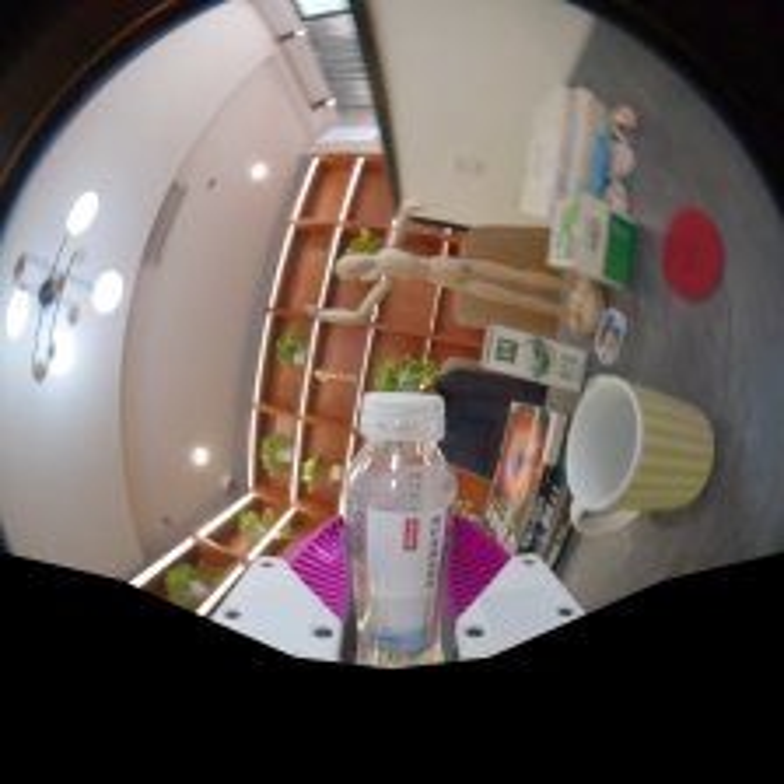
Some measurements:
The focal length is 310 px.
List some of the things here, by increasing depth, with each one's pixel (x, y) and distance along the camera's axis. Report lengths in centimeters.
green and white box: [593, 239], 23.0 cm
wooden mannequin figure: [453, 271], 32.8 cm
book: [530, 484], 32.8 cm
green and white box: [512, 351], 33.0 cm
green potted plant: [187, 586], 117.0 cm
green potted plant: [253, 523], 205.9 cm
green potted plant: [365, 239], 209.8 cm
green potted plant: [404, 372], 224.6 cm
green potted plant: [292, 348], 232.6 cm
green potted plant: [278, 449], 238.9 cm
green potted plant: [313, 470], 241.7 cm

